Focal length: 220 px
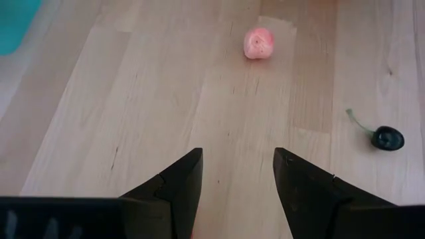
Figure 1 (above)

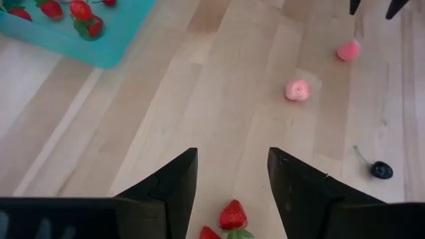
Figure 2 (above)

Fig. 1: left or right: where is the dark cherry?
Right.
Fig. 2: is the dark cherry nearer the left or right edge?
Right.
